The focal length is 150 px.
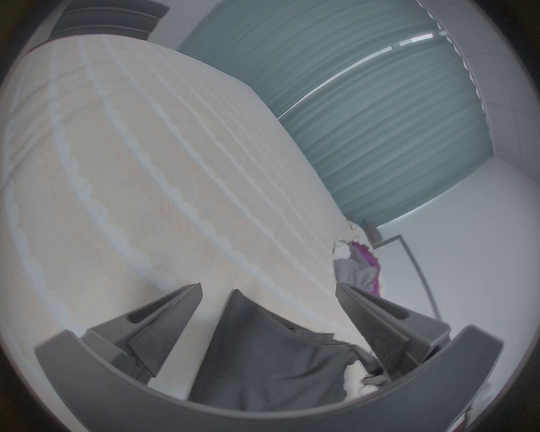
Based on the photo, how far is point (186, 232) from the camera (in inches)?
5.50

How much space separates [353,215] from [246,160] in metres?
1.711

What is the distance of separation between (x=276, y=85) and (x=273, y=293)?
1618 millimetres

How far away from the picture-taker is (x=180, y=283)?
0.113 m

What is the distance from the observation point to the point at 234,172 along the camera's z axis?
256mm

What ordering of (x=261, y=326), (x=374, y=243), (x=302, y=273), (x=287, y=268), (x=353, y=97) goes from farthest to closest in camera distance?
1. (x=374, y=243)
2. (x=353, y=97)
3. (x=302, y=273)
4. (x=287, y=268)
5. (x=261, y=326)

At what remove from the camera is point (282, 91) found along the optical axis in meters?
1.116

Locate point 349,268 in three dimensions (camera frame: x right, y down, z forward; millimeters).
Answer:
(258, 170, 422)

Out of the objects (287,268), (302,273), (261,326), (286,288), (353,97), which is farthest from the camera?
(353,97)

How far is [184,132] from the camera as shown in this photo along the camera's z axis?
0.195 metres

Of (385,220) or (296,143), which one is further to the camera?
(385,220)

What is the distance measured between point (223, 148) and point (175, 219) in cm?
18.3

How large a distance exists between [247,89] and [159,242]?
3.722 ft

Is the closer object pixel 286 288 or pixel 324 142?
pixel 286 288

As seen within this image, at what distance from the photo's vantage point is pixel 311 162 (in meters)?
1.426

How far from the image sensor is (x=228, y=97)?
1.415 ft

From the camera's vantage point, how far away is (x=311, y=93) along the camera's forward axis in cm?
106.8

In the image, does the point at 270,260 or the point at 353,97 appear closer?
the point at 270,260

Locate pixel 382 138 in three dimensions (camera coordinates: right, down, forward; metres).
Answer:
(1.097, -0.757, 1.086)

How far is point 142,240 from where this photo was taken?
0.102 m

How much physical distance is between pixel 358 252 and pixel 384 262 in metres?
1.018

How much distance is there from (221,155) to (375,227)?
192.1 centimetres

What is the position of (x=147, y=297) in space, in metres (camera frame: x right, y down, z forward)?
(-0.097, 0.065, 0.085)
